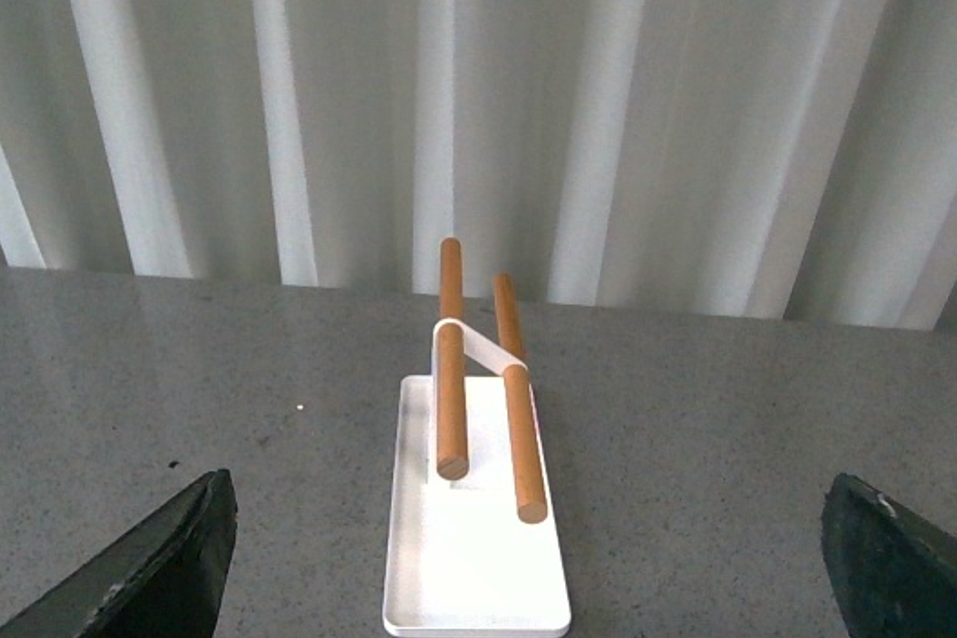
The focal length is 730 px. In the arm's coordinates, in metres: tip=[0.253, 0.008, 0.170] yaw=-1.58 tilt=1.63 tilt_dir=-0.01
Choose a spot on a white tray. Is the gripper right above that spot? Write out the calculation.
White tray: at (475, 573)
Where the gripper would land: below the picture
Gap right in the picture ≈ 0.011 m
Gap up in the picture ≈ 0.250 m
Picture right, in the arm's axes = (cos(yaw), sin(yaw)) = (cos(-1.58), sin(-1.58)) = (-0.009, -1.000)
Picture up, in the arm's axes = (-sin(yaw), cos(yaw)) = (1.000, -0.009)
Move = gap right × picture right + gap up × picture up = 0.011 × (-0.009, -1.000) + 0.250 × (1.000, -0.009) = (0.250, -0.013) m
Target = tip + move = (0.253, 0.008) + (0.250, -0.013) = (0.503, -0.005) m
Length of the move = √(0.250² + (-0.013)²) = 0.250 m
Lined up (within 0.02 m)? 0.250 ≥ 0.02, so no
